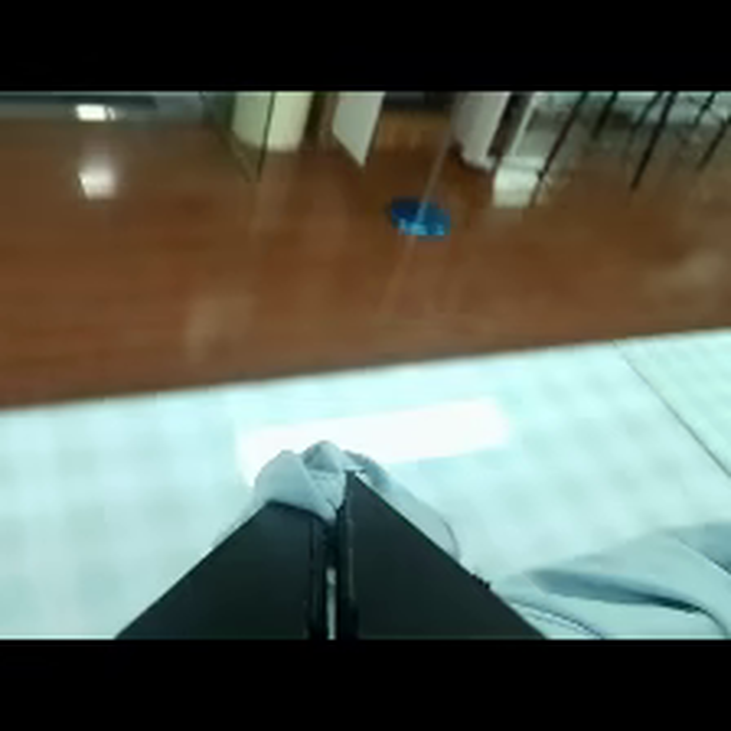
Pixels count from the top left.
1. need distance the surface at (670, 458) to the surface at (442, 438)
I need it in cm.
30.4 cm
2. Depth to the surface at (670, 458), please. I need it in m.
0.984 m
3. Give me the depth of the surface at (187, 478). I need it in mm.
795 mm
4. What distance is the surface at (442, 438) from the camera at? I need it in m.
0.918 m
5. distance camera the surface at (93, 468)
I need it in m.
0.778 m
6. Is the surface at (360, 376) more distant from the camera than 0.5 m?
yes
